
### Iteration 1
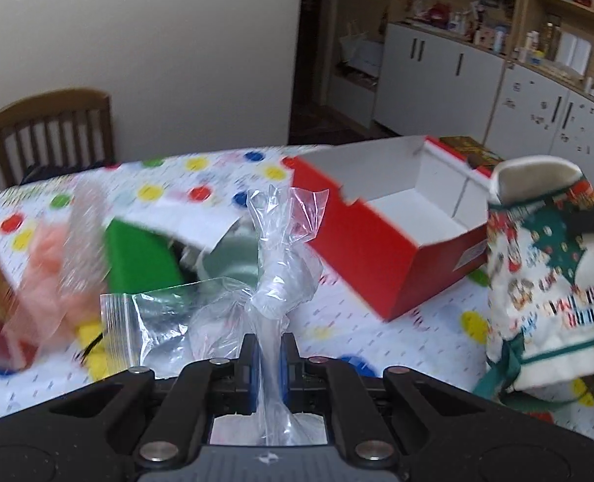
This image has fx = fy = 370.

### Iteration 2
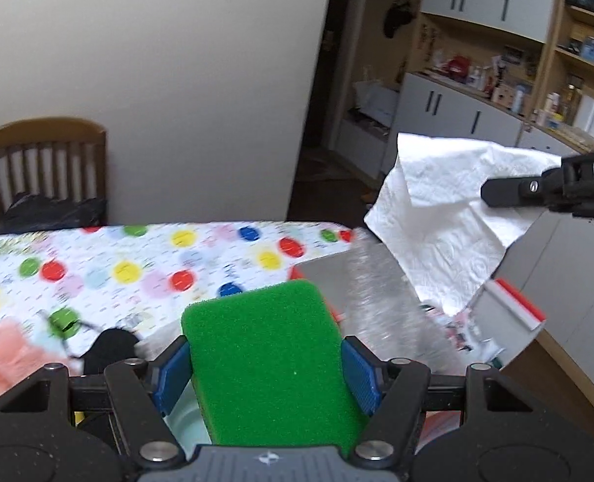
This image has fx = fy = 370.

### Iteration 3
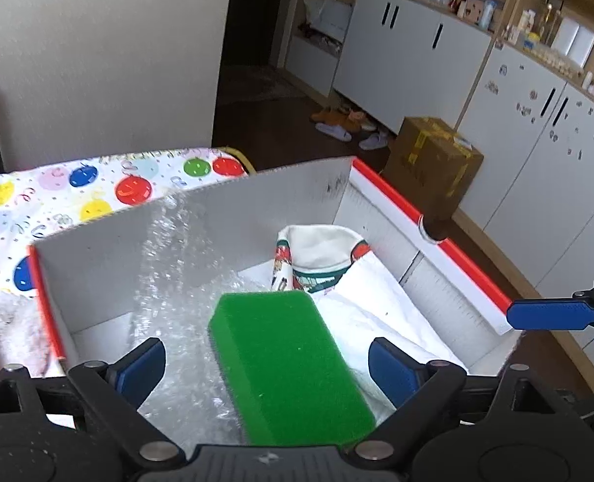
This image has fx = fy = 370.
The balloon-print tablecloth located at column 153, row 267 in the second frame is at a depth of forty-nine centimetres.
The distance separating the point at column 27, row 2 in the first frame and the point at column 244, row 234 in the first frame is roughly one hundred ten centimetres.
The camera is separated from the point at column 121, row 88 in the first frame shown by one hundred seven centimetres.
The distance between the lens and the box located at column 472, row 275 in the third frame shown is twenty-six centimetres.
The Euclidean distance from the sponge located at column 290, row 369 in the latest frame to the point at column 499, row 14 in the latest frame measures one hundred ninety-two centimetres.
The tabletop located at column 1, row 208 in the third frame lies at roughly thirty-two centimetres from the camera.
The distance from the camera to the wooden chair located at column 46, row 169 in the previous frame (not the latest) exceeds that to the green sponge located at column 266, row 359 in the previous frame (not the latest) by eighty-three centimetres.
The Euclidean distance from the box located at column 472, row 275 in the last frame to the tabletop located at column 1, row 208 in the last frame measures forty-seven centimetres.
